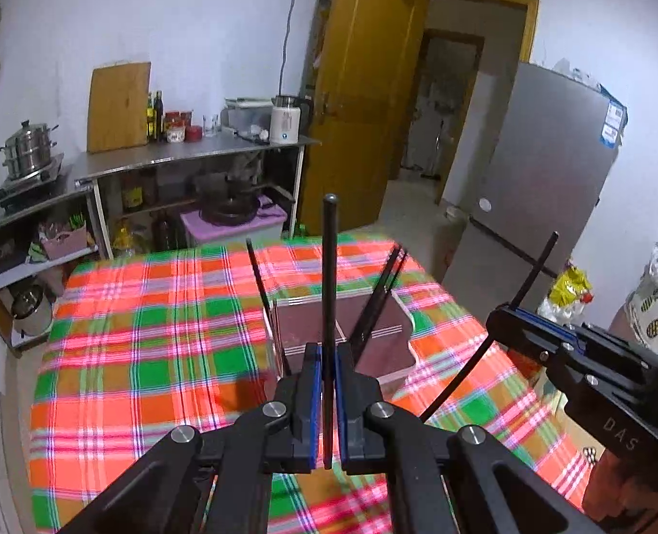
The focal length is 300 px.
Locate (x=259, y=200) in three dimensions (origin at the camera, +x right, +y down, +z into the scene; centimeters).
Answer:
(-40.3, -39.0, 167.0)

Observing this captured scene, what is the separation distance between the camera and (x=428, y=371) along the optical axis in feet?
1.345

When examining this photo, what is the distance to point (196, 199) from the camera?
57.51 inches

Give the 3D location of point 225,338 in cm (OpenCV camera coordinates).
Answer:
(-14.7, 10.1, 39.4)

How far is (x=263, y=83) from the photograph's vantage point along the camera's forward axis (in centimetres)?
148.7

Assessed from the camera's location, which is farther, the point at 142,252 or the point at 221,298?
the point at 142,252

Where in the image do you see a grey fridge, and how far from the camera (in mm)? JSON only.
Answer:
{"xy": [540, 178], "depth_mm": 905}

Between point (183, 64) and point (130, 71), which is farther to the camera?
point (183, 64)

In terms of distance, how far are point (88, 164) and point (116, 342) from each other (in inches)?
42.11

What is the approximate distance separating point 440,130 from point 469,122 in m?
1.182

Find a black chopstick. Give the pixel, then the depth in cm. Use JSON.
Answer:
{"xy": [329, 274], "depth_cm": 9.3}

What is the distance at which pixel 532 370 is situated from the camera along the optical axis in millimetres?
1208

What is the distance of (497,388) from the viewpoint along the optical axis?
0.387 m

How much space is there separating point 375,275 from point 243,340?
293mm

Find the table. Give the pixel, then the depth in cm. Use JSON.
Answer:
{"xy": [140, 323], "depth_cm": 37.9}

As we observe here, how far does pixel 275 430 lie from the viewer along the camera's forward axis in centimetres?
7.3

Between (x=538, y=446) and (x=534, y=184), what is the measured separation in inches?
39.61

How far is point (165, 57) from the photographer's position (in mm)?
1045

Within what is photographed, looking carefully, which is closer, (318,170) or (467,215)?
(318,170)

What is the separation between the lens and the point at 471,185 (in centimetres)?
274.2
